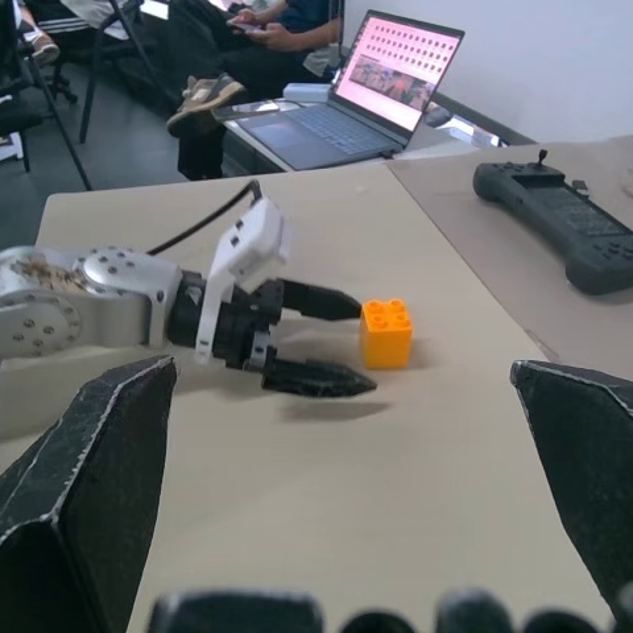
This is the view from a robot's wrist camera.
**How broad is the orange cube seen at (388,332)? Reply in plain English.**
The true width of the orange cube seen at (388,332) is 3.4 cm.

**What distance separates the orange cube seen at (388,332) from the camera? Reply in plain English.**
The distance between the lens and the orange cube seen at (388,332) is 35.0 cm.

